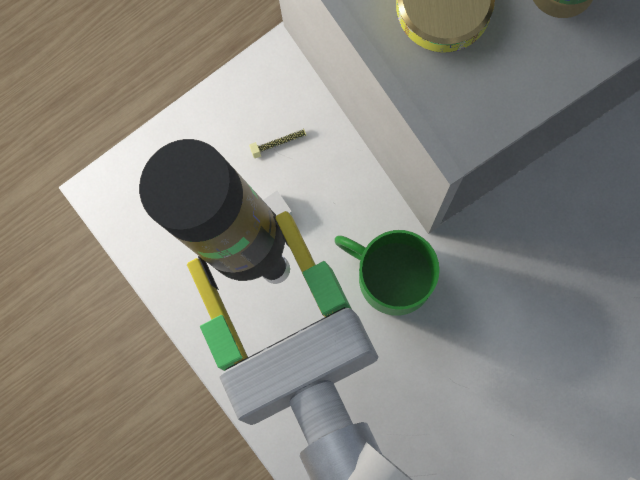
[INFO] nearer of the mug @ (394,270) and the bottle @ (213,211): the bottle
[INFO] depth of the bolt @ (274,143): 1.46 meters
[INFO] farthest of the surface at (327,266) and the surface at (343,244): the surface at (343,244)
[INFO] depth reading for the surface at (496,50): 1.14 meters
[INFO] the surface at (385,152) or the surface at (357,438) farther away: the surface at (385,152)
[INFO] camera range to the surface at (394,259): 1.45 meters
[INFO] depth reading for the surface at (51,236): 2.18 meters
